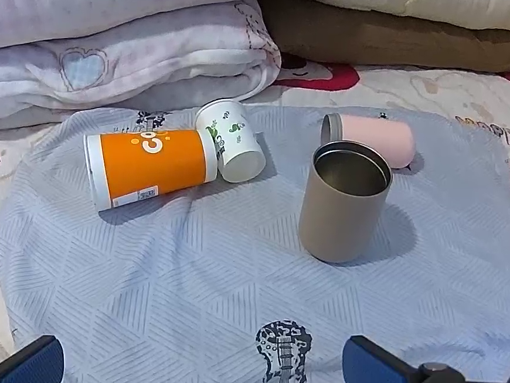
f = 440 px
To move the pale blue cloth @ (158, 295) away from the middle of the image, do I slide it left or right?
[1] right
[2] left
[2]

Does moving the grey metal cup @ (347, 173) a short way to the right in the image take it farther from the orange cup @ (129, 165)?
[1] no
[2] yes
[2]

To give the grey metal cup @ (347, 173) more sideways clearance from the orange cup @ (129, 165), which way should the grey metal cup @ (347, 173) be slid in the image, right or left?
[1] left
[2] right
[2]

